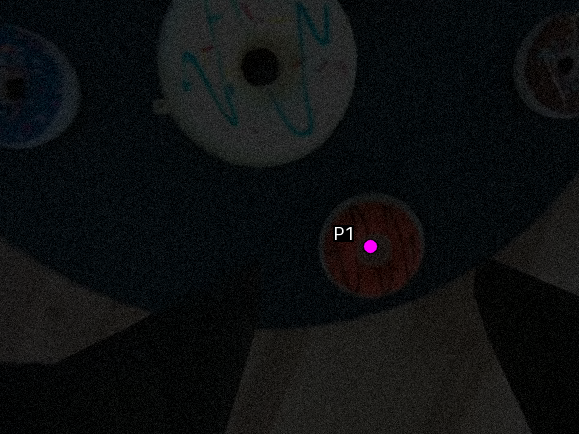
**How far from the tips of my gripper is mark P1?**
about 73 millimeters

